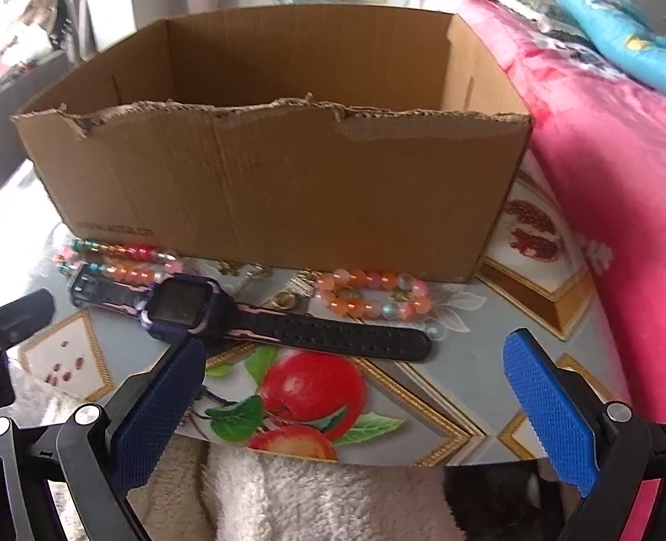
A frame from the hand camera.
Identify whichever of point (658, 373) and point (325, 71) lies farther from the camera. Point (325, 71)
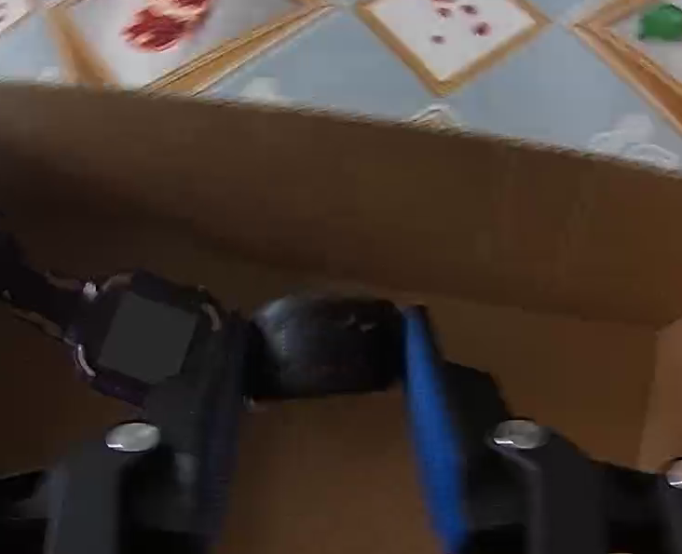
Identify whichever of point (168, 146) and point (187, 471) lies farther from the camera. Point (168, 146)
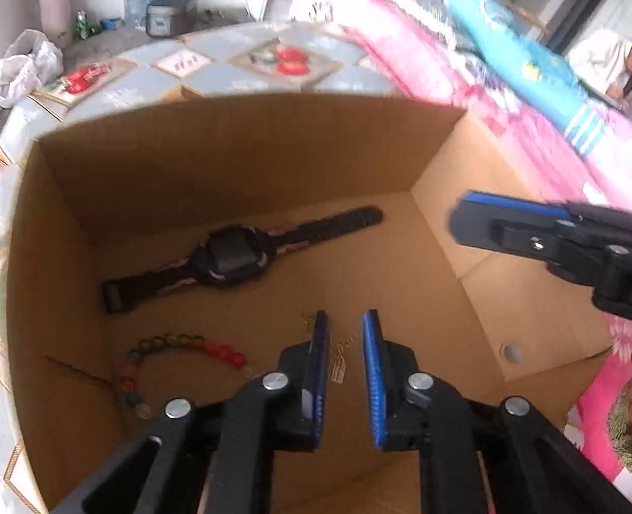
Identify whichever of point (167, 377) and point (130, 21) lies farther from the camera. Point (130, 21)
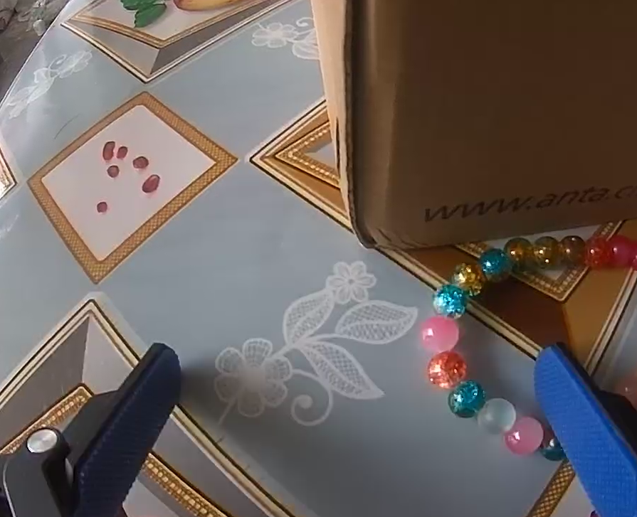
Identify whichever of point (55, 64) and point (618, 57) lies farther from the camera. Point (55, 64)
